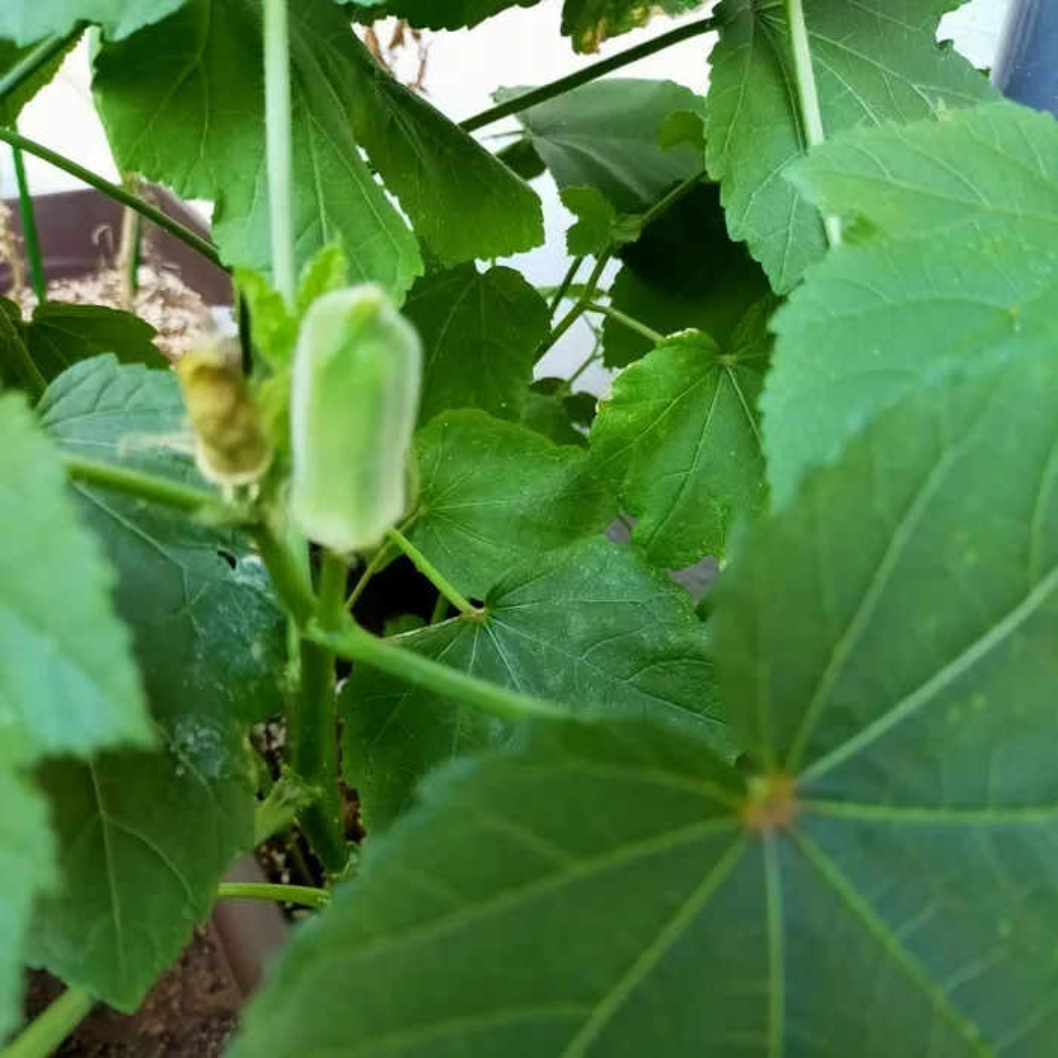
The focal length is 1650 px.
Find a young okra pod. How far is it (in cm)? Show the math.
Position in the image: (354, 419)
Opposite edges: (342, 552), (363, 286)
Span in the image = √((363 - 342)² + (552 - 286)²) = 267 px
Physical span ≈ 4.8 cm
Depth = focal length · physical span / span in the image = 1650 · 4.8 / 267 = 29.7 cm
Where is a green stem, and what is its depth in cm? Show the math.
Position in the image: (321, 724)
Opposite edges: (324, 552), (324, 866)
Span in the image = 866 - 552 = 314 px
Physical span ≈ 7.7 cm
Depth = focal length · physical span / span in the image = 1650 · 7.7 / 314 = 40.5 cm
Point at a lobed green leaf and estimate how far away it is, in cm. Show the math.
Position in the image: (543, 655)
Opposite edges: (343, 739), (691, 606)
Span in the image = √((691 - 343)² + (739 - 606)²) = 373 px
Physical span ≈ 10.3 cm
Depth = focal length · physical span / span in the image = 1650 · 10.3 / 373 = 45.6 cm
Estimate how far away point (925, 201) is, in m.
0.397
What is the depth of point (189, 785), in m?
0.363
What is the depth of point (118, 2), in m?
0.406
